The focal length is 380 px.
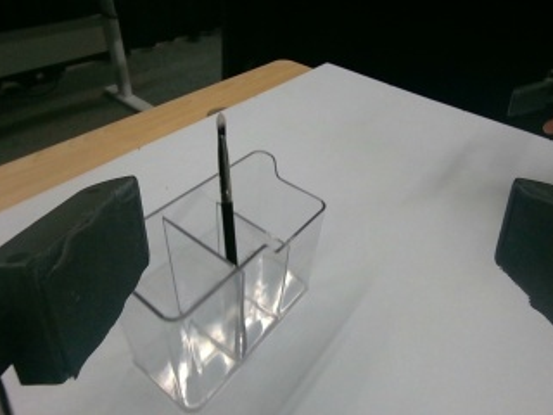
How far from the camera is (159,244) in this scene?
0.21m

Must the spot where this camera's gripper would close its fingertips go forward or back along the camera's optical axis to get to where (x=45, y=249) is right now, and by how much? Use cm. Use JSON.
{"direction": "back", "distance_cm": 4.7}

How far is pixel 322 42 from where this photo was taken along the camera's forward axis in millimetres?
1203

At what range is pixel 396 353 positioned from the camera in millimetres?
260

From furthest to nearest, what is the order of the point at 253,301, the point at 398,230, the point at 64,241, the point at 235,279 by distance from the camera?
the point at 398,230
the point at 253,301
the point at 235,279
the point at 64,241

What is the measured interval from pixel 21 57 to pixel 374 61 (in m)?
1.31

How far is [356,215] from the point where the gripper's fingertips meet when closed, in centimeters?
27.2

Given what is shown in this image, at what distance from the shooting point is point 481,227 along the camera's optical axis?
367 mm

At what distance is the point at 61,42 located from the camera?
60.29 inches

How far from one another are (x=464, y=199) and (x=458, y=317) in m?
0.16

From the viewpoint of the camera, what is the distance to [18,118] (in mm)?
1678

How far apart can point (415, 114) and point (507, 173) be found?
15.5cm

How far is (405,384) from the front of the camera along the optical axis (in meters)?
0.24

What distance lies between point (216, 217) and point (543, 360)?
25.5 centimetres

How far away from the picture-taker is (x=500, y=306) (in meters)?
0.29

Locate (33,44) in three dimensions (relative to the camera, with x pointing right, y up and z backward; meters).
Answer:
(-0.919, 0.620, -1.462)

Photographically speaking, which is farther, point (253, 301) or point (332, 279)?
point (332, 279)

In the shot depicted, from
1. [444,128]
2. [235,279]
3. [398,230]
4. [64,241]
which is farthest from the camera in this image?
[444,128]

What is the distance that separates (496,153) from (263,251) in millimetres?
413

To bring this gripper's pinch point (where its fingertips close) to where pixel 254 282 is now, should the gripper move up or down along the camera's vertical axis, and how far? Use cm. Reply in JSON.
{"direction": "down", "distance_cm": 4.6}

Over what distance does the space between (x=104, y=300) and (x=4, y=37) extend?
1739mm

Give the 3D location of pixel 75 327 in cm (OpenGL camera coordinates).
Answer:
(-3.4, -2.1, -6.6)

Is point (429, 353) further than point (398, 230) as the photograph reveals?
No

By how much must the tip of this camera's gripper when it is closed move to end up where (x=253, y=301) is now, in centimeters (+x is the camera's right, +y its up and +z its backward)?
(-2.3, -5.8, -10.8)

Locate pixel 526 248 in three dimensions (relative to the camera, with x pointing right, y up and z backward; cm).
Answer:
(5.4, -0.9, -7.8)

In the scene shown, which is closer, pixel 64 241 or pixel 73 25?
pixel 64 241

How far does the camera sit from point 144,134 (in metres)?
0.49
